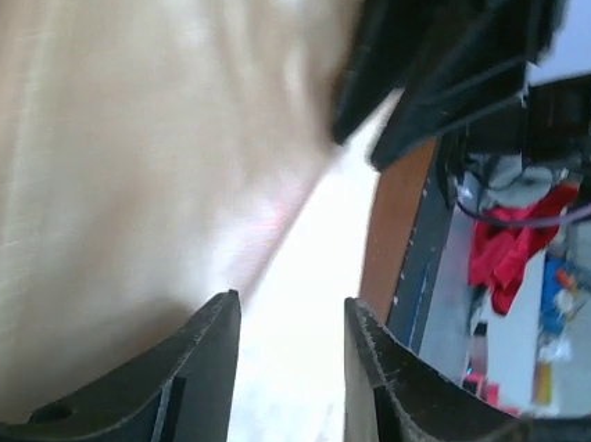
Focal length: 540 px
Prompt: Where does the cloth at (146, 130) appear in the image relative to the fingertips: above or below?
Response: Above.

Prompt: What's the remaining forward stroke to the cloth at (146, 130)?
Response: ~3.0 centimeters.

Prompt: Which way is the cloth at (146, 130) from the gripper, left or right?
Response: Left.

